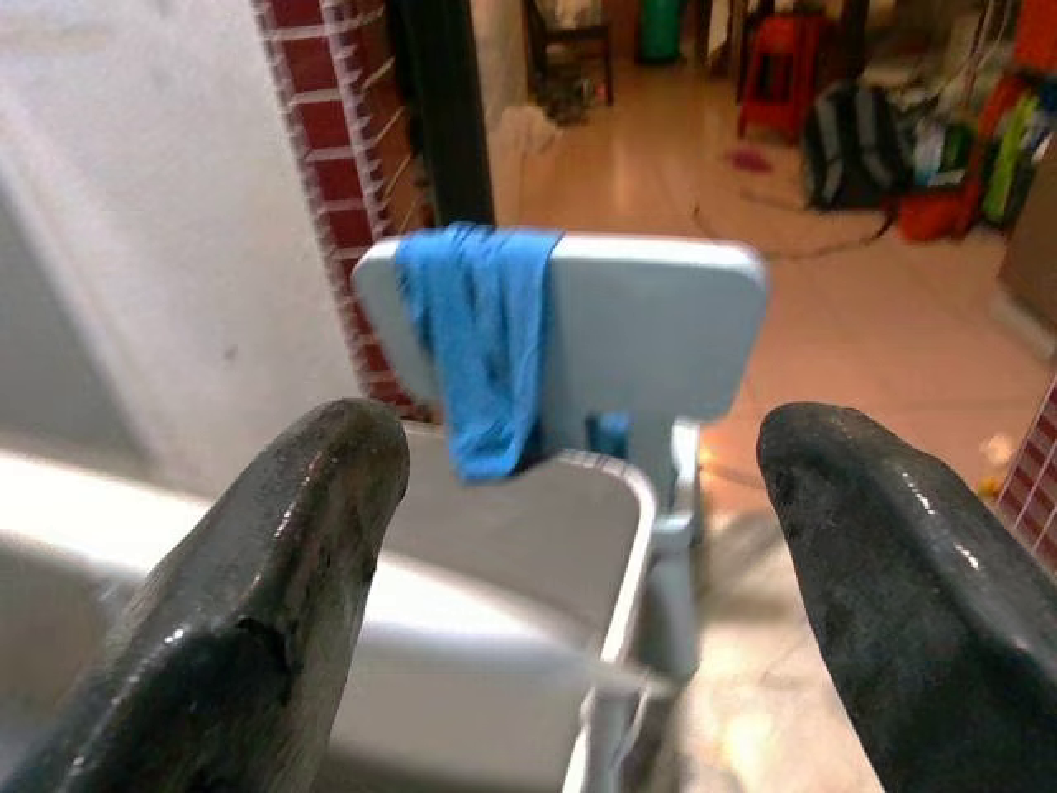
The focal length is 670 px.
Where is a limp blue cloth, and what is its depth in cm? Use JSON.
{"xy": [483, 339], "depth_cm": 62.3}
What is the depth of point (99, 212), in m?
0.716
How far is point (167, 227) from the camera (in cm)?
72.6
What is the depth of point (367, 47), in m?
0.577
